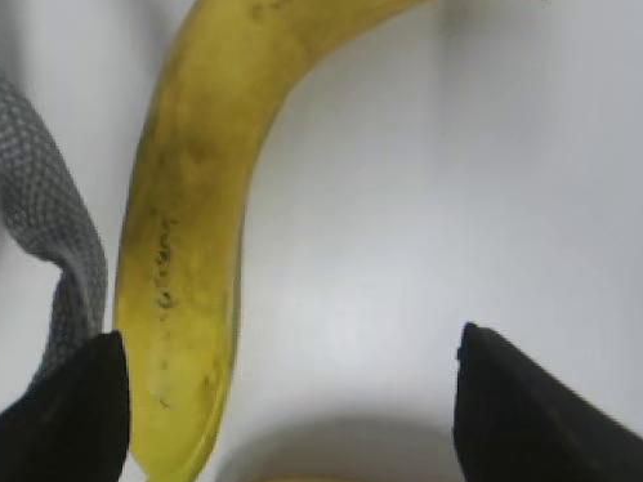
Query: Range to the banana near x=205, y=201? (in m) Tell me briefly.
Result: From the viewpoint of this photo, the banana near x=205, y=201 is 0.170 m away.
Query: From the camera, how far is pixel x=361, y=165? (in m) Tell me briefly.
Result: From where the picture was taken, pixel x=361, y=165 is about 0.201 m away.
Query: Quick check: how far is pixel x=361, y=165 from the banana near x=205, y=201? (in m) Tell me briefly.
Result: The Euclidean distance from pixel x=361, y=165 to the banana near x=205, y=201 measures 0.055 m.
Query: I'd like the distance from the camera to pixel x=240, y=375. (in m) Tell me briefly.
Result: Measured from the camera, pixel x=240, y=375 is 0.216 m away.
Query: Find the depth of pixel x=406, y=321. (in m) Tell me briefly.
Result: Along the camera's viewing axis, pixel x=406, y=321 is 0.207 m out.
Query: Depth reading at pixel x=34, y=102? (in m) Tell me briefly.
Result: The camera sees pixel x=34, y=102 at a depth of 0.209 m.
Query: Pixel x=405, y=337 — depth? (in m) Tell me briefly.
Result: The distance between the lens and pixel x=405, y=337 is 0.208 m.
